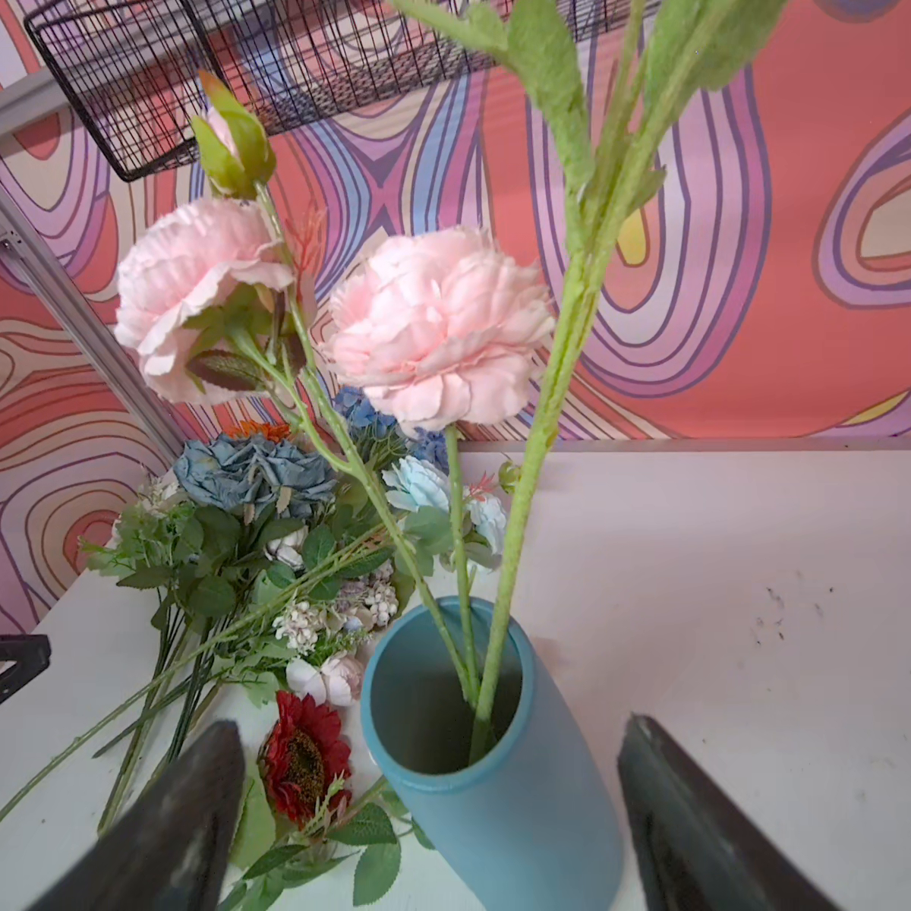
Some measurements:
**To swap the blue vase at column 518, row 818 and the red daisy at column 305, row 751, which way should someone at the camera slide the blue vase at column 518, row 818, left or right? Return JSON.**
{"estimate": "left"}

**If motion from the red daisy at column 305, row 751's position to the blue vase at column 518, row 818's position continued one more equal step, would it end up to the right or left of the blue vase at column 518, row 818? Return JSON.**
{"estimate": "right"}

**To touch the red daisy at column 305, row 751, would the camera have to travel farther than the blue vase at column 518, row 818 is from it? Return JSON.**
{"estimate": "yes"}

